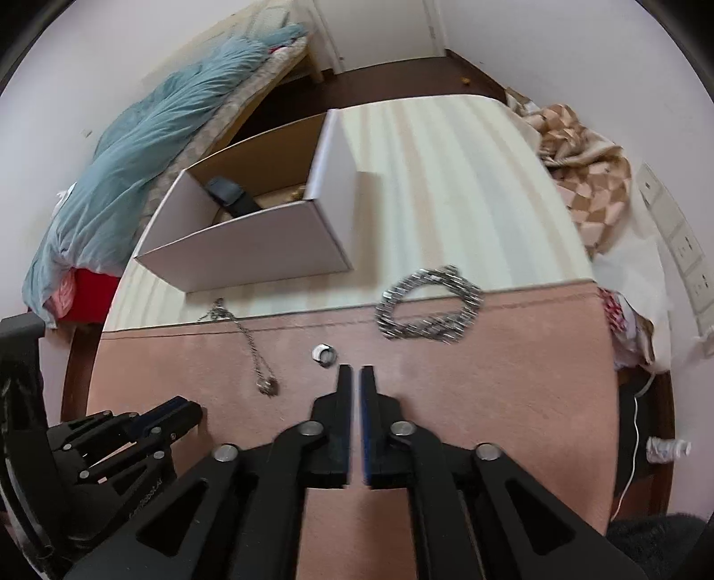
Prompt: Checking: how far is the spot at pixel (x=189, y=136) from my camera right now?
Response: ~50.4 centimetres.

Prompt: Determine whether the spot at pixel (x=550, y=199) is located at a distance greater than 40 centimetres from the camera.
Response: Nope.

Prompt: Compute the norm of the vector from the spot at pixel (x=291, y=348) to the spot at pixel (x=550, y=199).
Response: ~23.6 centimetres.

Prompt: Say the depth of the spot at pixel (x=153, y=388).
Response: ~20.3 centimetres.

